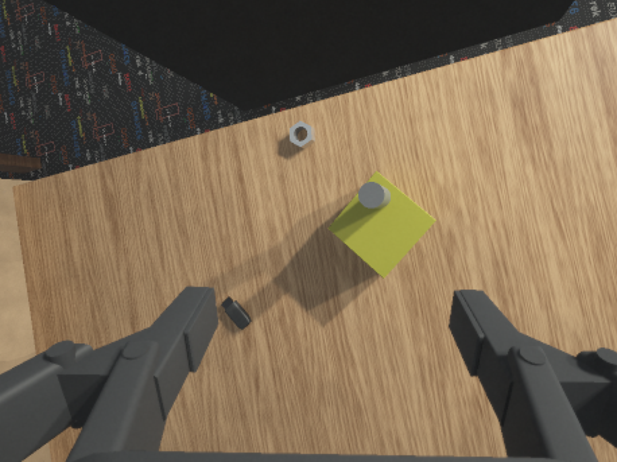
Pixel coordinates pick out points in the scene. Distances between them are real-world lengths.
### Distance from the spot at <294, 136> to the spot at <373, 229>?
14.5 cm

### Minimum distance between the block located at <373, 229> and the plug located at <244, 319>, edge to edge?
15.4 cm

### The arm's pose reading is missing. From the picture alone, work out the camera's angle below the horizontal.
72°

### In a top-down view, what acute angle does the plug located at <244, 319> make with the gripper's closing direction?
44°

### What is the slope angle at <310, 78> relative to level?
90°

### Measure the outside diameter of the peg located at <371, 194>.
2.0 cm

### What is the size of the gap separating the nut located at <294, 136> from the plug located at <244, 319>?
19.9 cm

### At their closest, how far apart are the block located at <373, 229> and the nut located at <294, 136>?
8.5 cm

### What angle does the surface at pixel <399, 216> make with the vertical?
90°

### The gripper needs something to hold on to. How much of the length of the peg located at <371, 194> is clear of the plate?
6.5 cm

